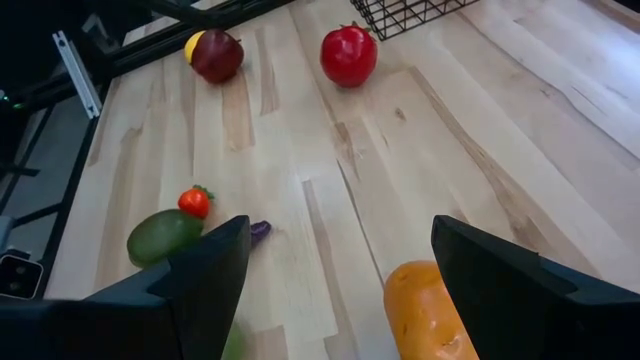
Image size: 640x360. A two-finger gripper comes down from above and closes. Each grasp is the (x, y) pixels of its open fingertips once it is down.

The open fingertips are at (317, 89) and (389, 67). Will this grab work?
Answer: No

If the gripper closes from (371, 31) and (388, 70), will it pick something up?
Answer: No

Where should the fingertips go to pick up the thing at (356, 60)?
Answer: [[316, 67], [383, 48]]

